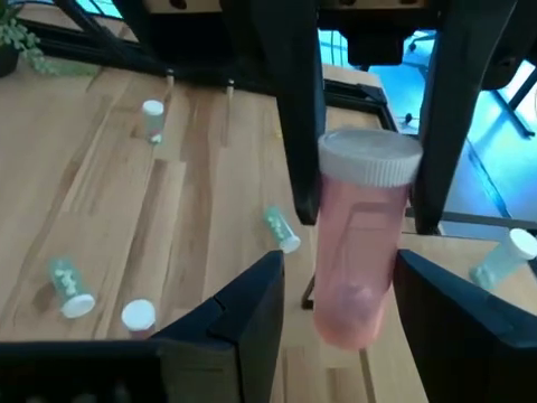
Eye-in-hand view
### Work out how much the end effector should move sideways and vertically to point at the pink bottle near (358, 246). Use centimeters.
right: 0.3, then up: 0.9

